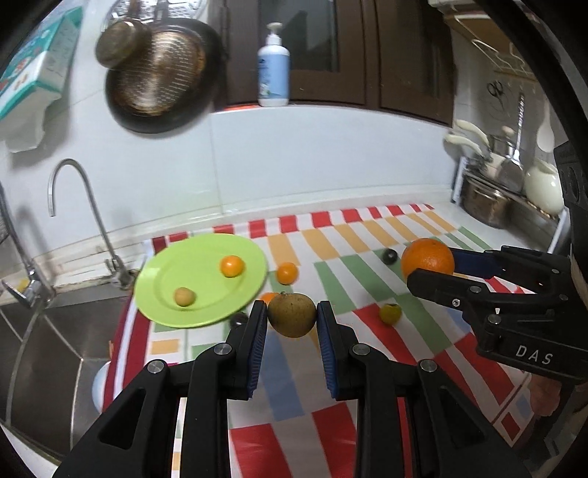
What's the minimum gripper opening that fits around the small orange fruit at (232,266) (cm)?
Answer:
Approx. 3.8 cm.
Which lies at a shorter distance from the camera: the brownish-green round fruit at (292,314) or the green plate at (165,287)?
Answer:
The brownish-green round fruit.
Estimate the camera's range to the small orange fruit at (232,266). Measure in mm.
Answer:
Approx. 323 mm.
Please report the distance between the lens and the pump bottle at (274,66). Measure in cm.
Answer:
Approx. 31.3 cm.
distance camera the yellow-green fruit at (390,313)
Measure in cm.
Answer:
Approx. 24.8 cm.
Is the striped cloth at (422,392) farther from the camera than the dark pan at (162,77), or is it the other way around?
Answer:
The dark pan.
